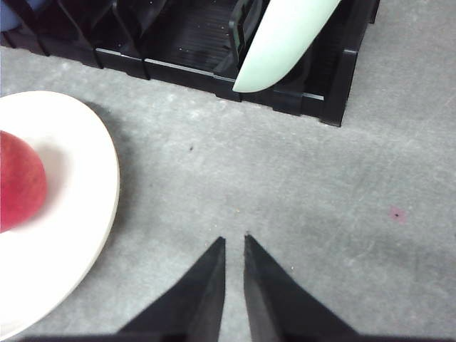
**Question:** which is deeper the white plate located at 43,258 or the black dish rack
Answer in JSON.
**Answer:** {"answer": "black dish rack"}

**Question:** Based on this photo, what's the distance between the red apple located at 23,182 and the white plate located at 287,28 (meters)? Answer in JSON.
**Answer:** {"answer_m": 0.20}

